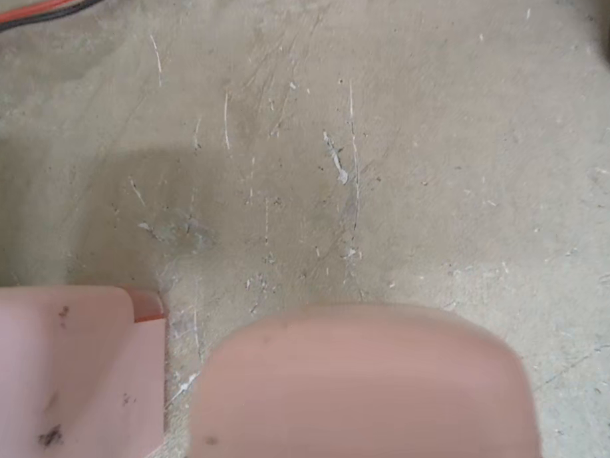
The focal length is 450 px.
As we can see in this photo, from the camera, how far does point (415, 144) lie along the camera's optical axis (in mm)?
207

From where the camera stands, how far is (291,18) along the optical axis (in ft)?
0.743

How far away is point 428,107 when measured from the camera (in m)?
0.208

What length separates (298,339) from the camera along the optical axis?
0.069 meters

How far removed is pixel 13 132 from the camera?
0.244 m

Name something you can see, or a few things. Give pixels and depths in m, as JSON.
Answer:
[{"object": "pink pencil sharpener", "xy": [362, 427], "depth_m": 0.062}]

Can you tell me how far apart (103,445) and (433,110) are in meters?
0.181

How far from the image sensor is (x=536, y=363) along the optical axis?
7.34 inches

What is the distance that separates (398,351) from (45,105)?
240mm

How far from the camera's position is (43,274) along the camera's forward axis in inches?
9.10

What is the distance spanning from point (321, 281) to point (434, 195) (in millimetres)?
64

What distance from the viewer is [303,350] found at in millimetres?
67

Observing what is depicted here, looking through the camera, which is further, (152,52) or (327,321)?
(152,52)

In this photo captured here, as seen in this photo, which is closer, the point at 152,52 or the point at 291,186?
the point at 291,186

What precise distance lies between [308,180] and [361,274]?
0.049 m

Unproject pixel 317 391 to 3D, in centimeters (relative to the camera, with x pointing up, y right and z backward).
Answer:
(-2.1, 0.2, -6.4)

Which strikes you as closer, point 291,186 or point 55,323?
point 55,323

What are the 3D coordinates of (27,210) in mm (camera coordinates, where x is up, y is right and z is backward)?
(9, -130, -237)
